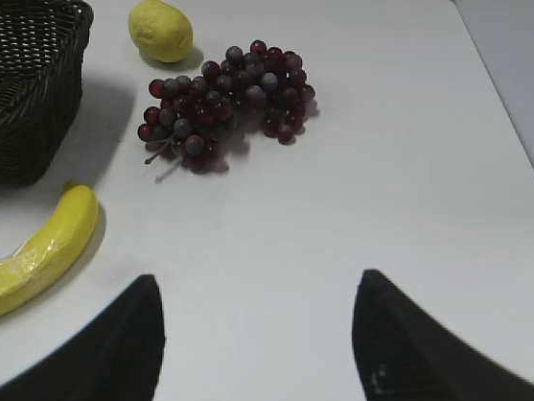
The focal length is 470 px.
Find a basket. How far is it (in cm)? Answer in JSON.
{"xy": [19, 47], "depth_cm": 52.3}
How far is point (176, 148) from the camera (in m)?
0.456
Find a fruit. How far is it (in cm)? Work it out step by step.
Position in the image: (160, 29)
Opposite edges: (128, 20), (192, 41)
Size in the image = sqrt((192 - 128)^2 + (41 - 20)^2) = 67 px
True size ≈ 7.7 cm
Depth = focal length * true size / size in the image = 470 * 7.7 / 67 = 54.0 cm
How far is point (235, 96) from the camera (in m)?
0.476
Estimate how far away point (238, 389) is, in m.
0.336
